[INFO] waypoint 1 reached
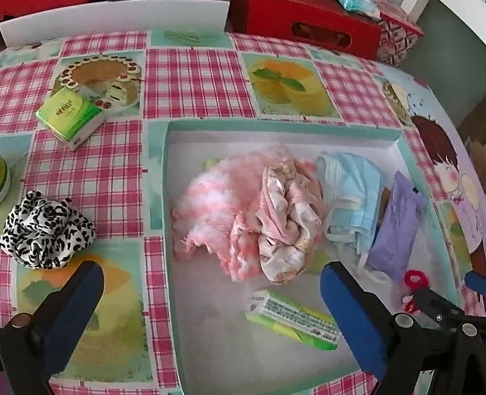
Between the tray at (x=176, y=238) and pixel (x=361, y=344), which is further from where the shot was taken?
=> The tray at (x=176, y=238).
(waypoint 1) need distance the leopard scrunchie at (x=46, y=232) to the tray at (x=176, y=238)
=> 9.7 cm.
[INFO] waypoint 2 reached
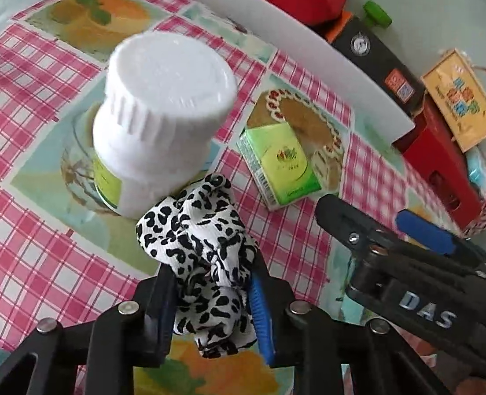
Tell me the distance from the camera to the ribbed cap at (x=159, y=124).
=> 7.9 cm.
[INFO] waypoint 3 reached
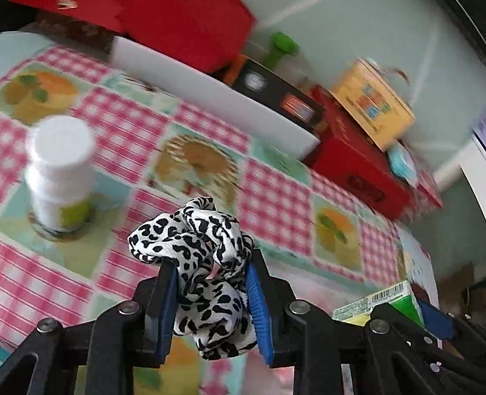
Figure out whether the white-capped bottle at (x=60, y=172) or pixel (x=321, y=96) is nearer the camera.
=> The white-capped bottle at (x=60, y=172).
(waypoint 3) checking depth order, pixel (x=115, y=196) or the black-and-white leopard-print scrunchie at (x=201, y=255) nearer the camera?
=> The black-and-white leopard-print scrunchie at (x=201, y=255).
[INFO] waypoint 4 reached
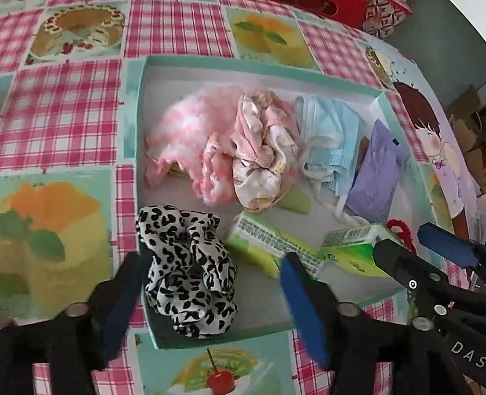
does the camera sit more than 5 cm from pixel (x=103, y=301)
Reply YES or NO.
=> YES.
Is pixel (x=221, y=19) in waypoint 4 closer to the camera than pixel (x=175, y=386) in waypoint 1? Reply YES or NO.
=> NO.
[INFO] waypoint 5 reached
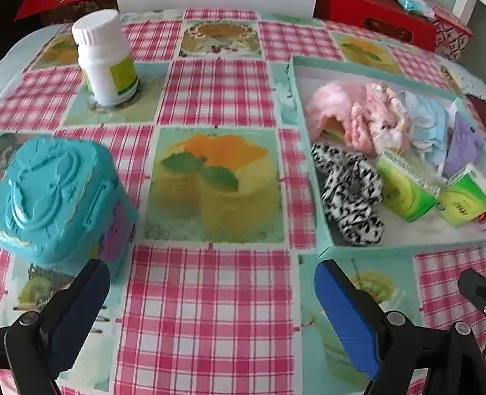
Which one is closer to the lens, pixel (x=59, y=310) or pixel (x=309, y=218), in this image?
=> Pixel (x=59, y=310).
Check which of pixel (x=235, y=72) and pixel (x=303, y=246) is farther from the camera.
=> Pixel (x=235, y=72).
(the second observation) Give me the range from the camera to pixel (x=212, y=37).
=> 25.0 cm.
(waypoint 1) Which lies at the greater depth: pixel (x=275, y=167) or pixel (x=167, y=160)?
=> Pixel (x=167, y=160).
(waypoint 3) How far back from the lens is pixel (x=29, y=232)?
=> 18.7 cm.
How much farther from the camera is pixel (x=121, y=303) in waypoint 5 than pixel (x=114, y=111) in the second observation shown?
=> 8.7 cm.
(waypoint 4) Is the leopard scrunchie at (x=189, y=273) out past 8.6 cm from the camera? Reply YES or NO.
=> YES.
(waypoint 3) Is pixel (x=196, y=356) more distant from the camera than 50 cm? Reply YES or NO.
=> NO.
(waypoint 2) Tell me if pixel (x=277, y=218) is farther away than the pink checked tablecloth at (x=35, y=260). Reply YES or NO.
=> YES.
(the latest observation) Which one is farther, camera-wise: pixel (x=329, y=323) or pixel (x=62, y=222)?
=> Pixel (x=329, y=323).
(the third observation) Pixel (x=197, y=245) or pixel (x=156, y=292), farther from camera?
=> Pixel (x=197, y=245).
